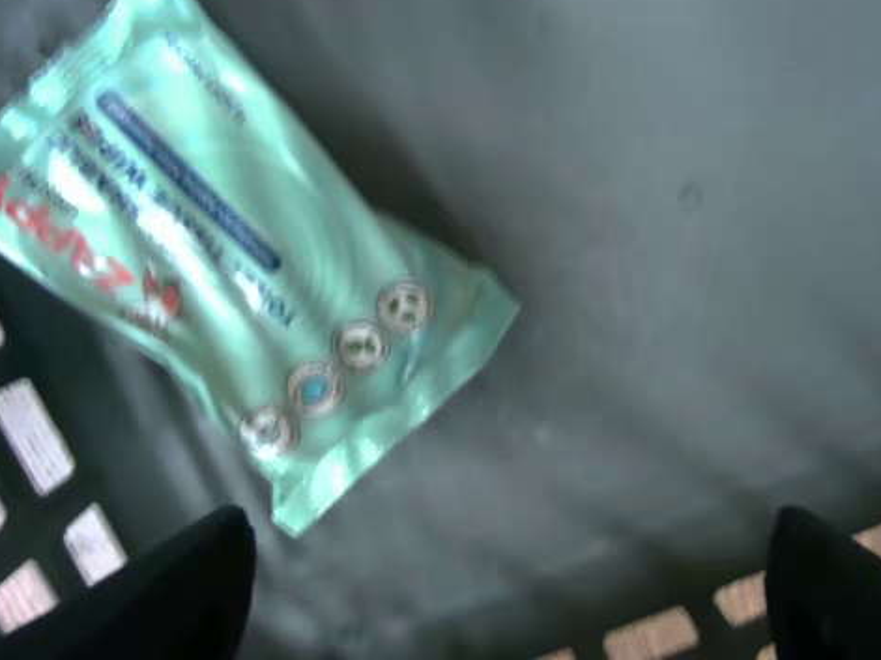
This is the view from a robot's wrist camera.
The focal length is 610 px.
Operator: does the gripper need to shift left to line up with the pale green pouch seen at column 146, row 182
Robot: Yep.
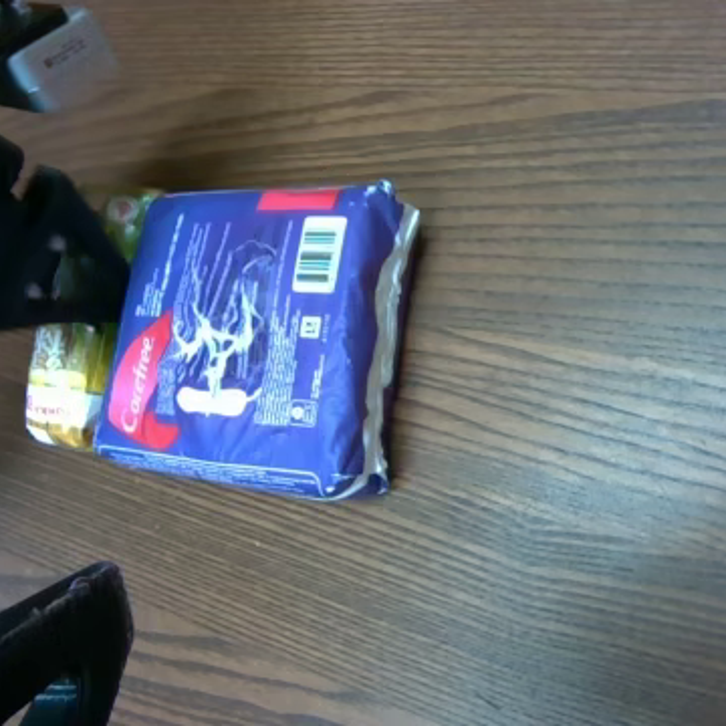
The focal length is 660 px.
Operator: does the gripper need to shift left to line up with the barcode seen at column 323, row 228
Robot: Yep.
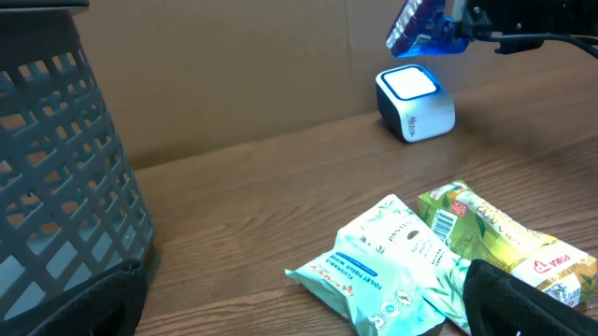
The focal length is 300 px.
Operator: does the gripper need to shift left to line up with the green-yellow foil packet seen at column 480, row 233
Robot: Nope.
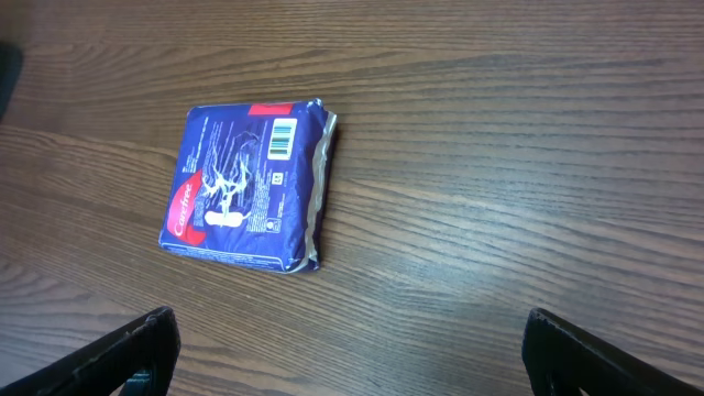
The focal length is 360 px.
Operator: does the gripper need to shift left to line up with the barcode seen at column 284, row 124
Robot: Yep.
